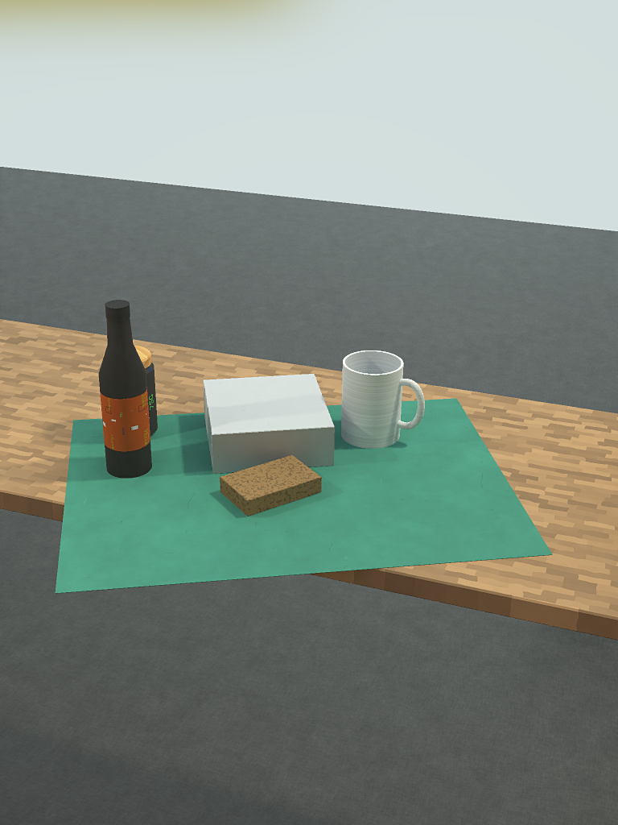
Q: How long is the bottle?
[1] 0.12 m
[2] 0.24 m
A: [2]
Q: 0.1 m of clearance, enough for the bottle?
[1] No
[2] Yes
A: [2]
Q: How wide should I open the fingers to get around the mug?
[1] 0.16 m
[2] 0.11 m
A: [2]
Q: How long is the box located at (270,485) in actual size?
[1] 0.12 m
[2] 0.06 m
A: [1]
